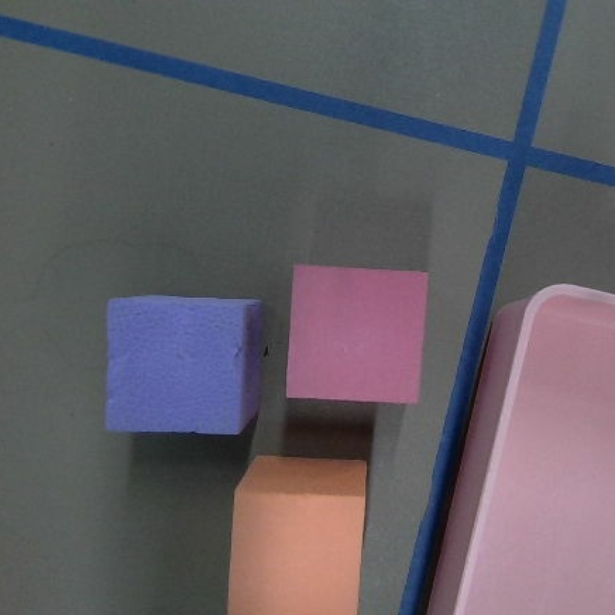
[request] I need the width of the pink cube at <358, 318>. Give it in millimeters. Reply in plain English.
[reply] A gripper closing on the pink cube at <358, 318> needs an opening of about 58 mm.
